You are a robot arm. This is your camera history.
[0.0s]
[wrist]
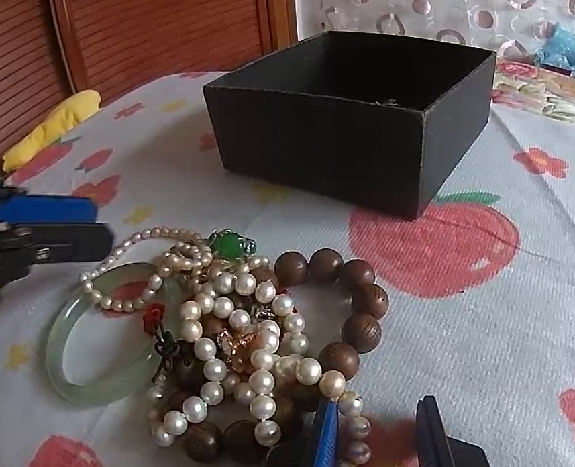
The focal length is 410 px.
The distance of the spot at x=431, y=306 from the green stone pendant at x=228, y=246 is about 9.0cm.
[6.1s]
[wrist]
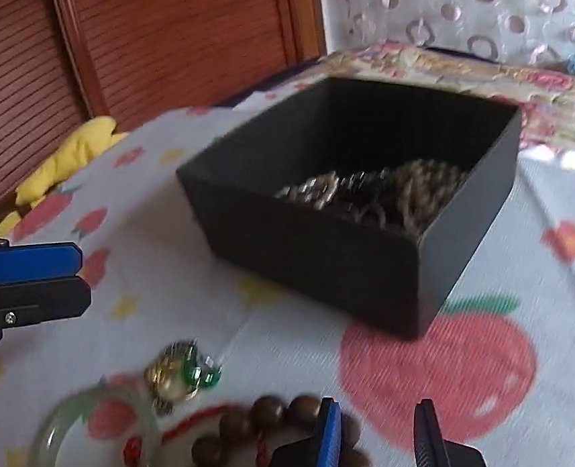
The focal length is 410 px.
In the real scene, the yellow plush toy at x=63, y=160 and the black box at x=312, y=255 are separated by 60.3cm, point to point.
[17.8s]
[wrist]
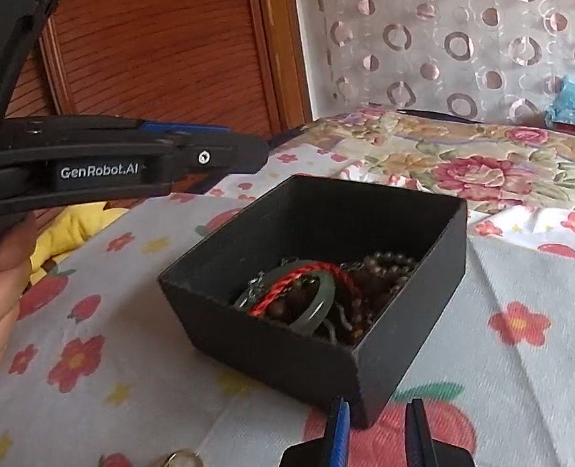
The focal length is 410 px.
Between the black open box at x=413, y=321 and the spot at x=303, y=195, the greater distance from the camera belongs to the spot at x=303, y=195.
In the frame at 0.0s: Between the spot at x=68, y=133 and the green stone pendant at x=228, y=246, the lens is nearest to the green stone pendant at x=228, y=246.
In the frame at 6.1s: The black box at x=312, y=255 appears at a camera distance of 16.2cm.
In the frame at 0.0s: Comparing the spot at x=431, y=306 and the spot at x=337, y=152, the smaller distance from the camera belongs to the spot at x=431, y=306.
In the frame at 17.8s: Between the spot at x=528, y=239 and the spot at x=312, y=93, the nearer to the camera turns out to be the spot at x=528, y=239.
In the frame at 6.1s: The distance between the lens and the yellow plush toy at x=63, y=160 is 60.5cm.
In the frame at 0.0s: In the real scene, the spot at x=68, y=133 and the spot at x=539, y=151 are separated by 44.9cm, point to point.
